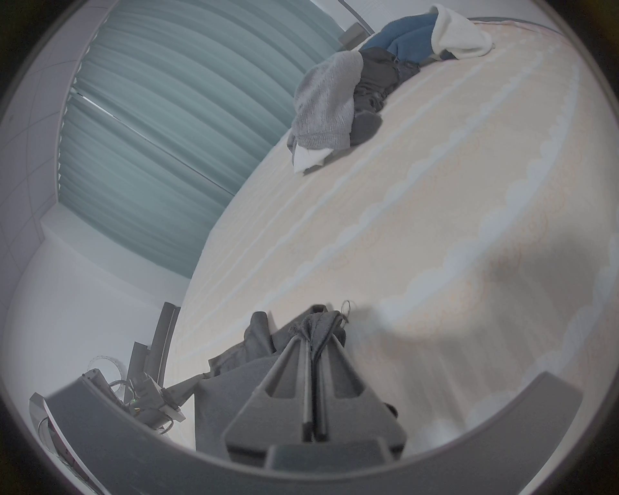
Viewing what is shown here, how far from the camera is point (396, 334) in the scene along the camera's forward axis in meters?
0.084

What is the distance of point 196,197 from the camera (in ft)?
4.710

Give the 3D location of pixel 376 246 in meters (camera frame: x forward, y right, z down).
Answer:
(0.122, 0.051, -0.001)

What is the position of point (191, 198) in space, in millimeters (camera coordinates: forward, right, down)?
(1432, -1173, -491)

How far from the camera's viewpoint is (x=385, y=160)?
0.510ft

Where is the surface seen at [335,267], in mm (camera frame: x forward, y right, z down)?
(141, 23, 16)

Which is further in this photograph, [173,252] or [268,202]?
[173,252]

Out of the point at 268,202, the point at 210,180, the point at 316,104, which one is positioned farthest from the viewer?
the point at 210,180

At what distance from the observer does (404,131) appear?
152 mm

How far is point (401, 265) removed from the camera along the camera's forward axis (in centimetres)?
10.1

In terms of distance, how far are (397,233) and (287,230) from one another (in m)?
0.158

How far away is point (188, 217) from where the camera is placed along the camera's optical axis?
1.559m

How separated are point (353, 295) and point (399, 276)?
1.41 inches

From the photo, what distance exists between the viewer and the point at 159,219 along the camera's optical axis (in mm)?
1480

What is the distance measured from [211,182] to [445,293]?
5.741 feet

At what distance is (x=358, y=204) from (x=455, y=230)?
91 millimetres

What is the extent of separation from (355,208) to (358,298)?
0.087 m

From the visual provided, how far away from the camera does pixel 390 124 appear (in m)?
0.177

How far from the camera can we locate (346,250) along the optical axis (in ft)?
0.465

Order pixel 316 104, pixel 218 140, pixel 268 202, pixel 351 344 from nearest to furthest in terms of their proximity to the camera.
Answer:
pixel 351 344, pixel 316 104, pixel 268 202, pixel 218 140

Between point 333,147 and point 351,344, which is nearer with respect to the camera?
point 351,344

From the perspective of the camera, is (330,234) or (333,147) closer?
(330,234)
